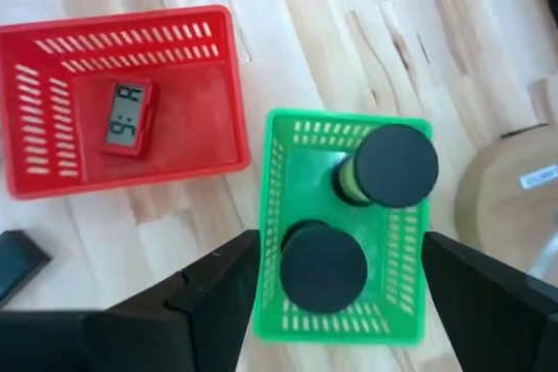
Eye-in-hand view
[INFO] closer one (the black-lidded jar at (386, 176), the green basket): The black-lidded jar
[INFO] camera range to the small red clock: 25.9cm
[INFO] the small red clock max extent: 6.0cm
